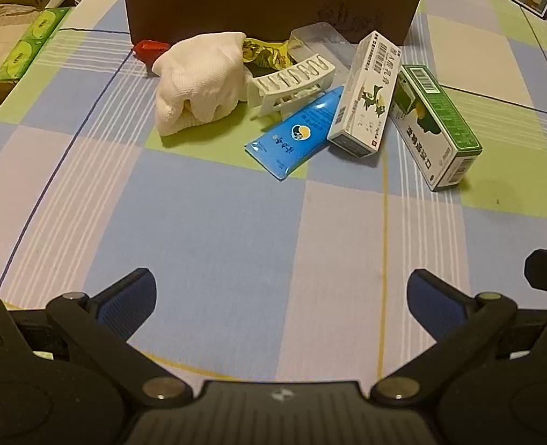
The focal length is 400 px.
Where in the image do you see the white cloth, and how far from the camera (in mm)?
(199,85), 304 mm

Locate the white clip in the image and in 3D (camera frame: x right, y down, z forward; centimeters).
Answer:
(293, 82), at (1.8, -12.5, 34.4)

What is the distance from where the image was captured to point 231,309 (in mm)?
276

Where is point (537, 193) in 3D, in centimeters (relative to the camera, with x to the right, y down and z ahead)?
(27.7, -2.3, 35.5)

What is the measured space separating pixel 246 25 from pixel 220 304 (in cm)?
30.8

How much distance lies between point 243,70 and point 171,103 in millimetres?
77

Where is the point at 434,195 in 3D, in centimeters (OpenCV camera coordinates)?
(14.5, -2.2, 34.2)

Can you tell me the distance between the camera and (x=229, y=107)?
34.7 centimetres

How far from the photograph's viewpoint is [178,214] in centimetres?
31.1

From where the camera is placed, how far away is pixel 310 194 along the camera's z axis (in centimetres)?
33.2

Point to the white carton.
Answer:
(365, 95)

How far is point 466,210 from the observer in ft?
1.104

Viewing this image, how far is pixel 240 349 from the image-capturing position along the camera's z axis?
26.2cm

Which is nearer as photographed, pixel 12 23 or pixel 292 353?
pixel 292 353

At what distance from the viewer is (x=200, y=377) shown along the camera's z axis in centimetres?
25.0

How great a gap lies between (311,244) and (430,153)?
0.137 meters

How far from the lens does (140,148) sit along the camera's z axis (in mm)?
340

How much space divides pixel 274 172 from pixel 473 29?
43.1 centimetres

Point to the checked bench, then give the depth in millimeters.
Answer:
[207, 222], 309 millimeters

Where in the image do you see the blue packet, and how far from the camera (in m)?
(296,138), 0.354 m

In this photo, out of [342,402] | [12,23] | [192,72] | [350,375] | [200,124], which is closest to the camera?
[342,402]

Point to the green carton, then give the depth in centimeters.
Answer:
(438, 128), 31.5 centimeters

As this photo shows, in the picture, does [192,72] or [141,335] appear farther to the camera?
[192,72]
